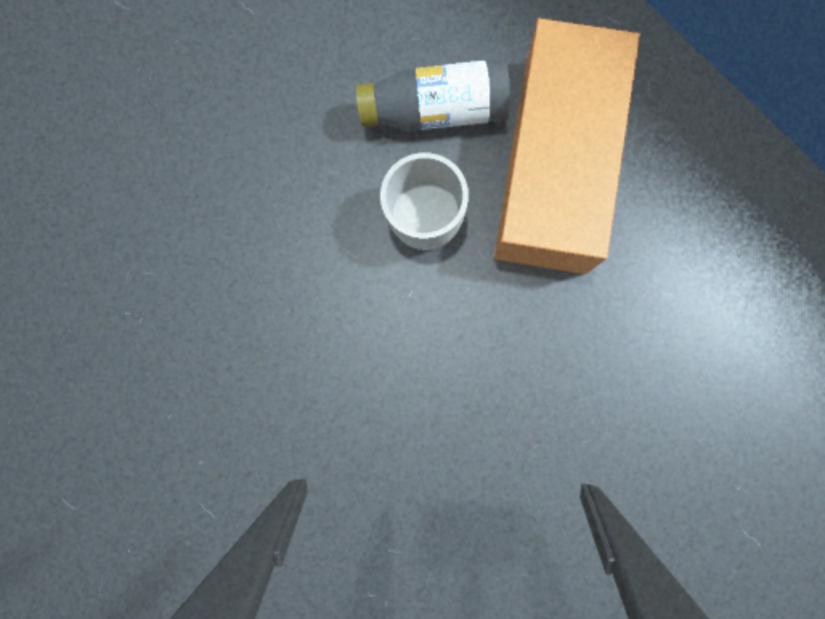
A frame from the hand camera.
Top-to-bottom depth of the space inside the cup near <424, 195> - 39 mm
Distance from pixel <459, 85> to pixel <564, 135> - 84 mm
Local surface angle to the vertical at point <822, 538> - 90 degrees
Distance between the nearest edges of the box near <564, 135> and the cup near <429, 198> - 27 mm
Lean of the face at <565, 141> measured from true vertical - 90 degrees
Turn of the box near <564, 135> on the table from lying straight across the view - 80 degrees
